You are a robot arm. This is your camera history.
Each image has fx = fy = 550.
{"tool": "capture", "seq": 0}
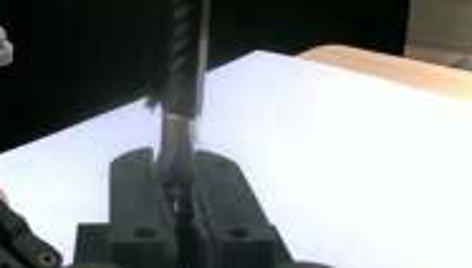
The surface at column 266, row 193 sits 37.3 cm from the camera.
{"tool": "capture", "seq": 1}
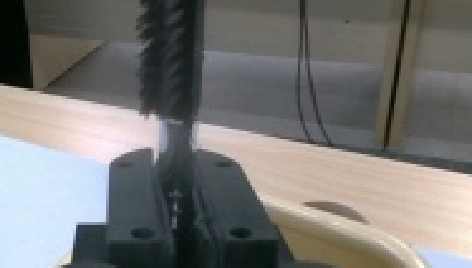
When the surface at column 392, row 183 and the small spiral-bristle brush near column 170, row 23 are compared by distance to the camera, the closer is the small spiral-bristle brush near column 170, row 23.
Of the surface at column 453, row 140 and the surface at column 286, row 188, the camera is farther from the surface at column 453, row 140.
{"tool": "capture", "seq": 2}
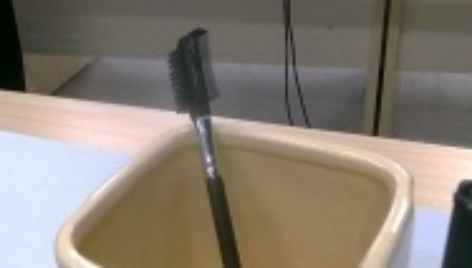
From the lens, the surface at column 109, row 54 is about 166.1 cm away.
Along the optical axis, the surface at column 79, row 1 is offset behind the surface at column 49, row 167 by 123.1 cm.
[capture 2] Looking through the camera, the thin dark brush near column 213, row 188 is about 18.9 cm away.
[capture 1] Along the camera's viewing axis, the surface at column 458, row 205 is 35.7 cm out.
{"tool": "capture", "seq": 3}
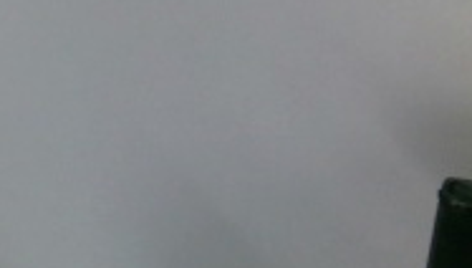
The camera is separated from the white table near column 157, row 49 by 23.3 cm.
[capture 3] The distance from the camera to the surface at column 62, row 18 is 24.0 cm.
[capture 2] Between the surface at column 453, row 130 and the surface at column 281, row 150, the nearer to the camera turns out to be the surface at column 281, row 150.
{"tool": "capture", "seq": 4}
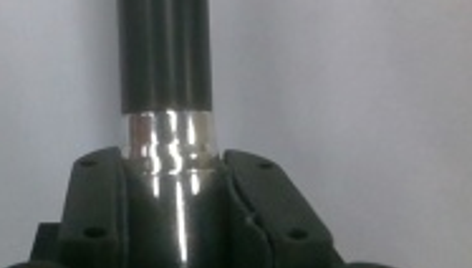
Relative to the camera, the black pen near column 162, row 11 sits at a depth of 8.7 cm.
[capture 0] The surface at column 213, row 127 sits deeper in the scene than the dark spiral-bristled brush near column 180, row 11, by 38.3 cm.
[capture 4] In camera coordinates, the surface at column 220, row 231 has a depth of 8.7 cm.
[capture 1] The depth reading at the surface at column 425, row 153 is 155.6 cm.
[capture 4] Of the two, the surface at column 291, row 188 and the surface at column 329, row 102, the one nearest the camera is the surface at column 291, row 188.
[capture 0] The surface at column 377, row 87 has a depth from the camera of 50.5 cm.
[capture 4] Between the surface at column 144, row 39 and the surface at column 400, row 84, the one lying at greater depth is the surface at column 400, row 84.
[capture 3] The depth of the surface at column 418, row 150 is 21.4 cm.
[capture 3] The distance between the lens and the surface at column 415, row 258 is 19.1 cm.
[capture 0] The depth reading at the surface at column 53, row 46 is 110.1 cm.
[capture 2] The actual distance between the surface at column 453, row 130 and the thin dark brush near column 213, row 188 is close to 147.0 cm.
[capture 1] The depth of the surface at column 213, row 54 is 157.3 cm.
